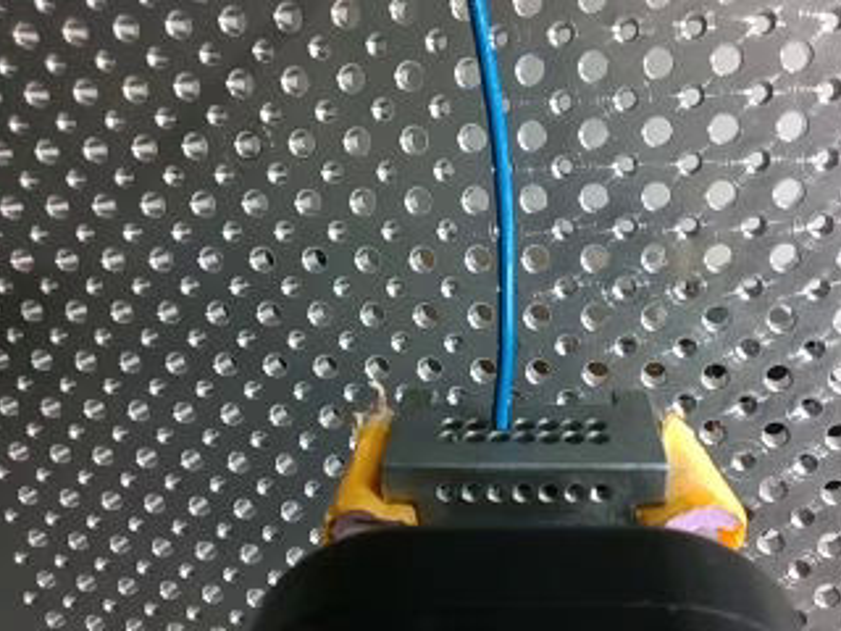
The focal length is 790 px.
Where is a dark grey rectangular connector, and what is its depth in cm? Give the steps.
Position in the image: (563, 471)
Edge pixels: (385, 458), (663, 458)
Span in pixels = 663 - 385 = 278 px
True span ≈ 3.9 cm
Depth = focal length × true span / span in pixels = 790 × 3.9 / 278 = 11.1 cm
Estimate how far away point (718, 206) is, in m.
0.252
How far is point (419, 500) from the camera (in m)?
0.112
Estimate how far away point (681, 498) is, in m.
0.112
